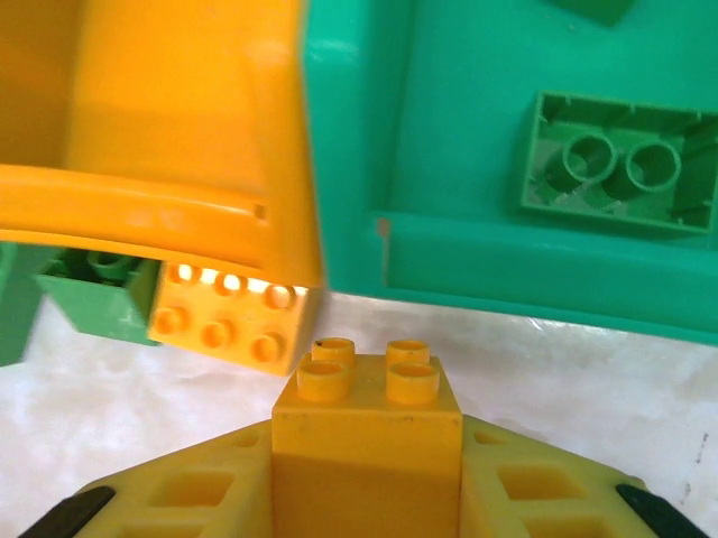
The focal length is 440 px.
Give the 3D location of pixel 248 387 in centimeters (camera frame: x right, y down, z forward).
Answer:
(-3.9, 4.0, 15.5)

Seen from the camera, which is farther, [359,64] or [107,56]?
[107,56]

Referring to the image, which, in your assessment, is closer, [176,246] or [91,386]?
[176,246]

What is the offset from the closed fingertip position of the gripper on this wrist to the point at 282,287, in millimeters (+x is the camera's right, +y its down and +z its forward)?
(-23, -31, 37)

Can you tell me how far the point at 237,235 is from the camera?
0.374ft

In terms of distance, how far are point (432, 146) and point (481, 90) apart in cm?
2.3

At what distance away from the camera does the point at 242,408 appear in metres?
0.156

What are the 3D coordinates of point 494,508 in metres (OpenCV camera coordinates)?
(0.018, 0.031, 0.058)

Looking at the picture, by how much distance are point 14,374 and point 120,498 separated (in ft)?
0.488

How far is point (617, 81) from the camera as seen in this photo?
0.134 metres

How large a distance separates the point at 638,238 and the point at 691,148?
2.7 cm

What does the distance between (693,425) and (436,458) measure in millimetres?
111

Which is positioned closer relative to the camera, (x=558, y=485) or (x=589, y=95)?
(x=558, y=485)

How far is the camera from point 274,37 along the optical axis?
71 mm

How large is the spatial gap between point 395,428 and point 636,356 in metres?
0.103

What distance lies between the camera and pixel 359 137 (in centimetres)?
8.0

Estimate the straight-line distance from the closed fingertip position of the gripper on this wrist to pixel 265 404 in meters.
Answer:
0.070

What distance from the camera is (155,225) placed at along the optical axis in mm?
118

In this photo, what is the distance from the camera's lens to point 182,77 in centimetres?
15.4

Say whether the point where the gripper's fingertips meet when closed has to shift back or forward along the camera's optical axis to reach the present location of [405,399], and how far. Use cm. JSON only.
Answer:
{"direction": "back", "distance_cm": 1.8}

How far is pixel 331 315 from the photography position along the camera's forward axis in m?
0.151

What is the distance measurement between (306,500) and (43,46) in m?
0.166

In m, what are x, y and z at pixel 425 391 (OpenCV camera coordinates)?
(0.011, 0.020, 0.075)

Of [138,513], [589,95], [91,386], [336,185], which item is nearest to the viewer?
[138,513]

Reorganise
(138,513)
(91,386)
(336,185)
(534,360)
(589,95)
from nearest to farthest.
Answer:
(138,513) → (336,185) → (589,95) → (534,360) → (91,386)

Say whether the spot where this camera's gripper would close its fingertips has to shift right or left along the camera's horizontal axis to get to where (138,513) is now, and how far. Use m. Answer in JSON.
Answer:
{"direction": "left", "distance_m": 0.030}

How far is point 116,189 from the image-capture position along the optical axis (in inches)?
4.45
